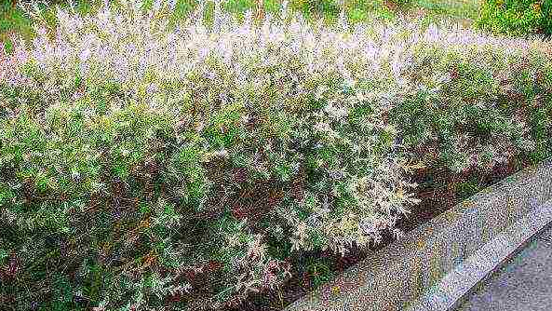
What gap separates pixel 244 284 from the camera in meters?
3.42

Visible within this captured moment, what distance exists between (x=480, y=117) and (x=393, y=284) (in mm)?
2396

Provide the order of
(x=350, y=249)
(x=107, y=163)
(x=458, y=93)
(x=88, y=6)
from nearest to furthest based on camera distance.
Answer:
(x=107, y=163), (x=350, y=249), (x=458, y=93), (x=88, y=6)

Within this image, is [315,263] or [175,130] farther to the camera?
[315,263]

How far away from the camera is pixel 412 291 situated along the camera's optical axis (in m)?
4.02

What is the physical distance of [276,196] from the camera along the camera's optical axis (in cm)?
366

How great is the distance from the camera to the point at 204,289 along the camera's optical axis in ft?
11.2

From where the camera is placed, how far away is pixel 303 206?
3.81m

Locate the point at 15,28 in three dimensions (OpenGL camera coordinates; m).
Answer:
(-2.88, 1.40, -7.03)

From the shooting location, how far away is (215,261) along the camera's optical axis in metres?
3.42

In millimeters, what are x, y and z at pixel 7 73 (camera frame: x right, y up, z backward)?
(-1337, 411, -3173)

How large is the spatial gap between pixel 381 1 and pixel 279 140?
36.0 feet

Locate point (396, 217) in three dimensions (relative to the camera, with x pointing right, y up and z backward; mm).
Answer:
(803, -414, -4238)

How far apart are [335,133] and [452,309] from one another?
1552 millimetres

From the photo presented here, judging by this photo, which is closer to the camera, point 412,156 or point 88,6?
point 412,156

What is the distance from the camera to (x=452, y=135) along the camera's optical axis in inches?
211

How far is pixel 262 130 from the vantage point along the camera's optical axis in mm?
3475

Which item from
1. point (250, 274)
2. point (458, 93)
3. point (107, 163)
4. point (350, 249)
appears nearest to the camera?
point (107, 163)

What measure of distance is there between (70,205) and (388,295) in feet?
6.43

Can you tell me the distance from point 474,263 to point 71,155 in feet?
10.6

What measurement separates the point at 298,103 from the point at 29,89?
1489mm

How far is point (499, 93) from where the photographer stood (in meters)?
5.65

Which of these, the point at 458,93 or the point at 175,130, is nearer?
the point at 175,130
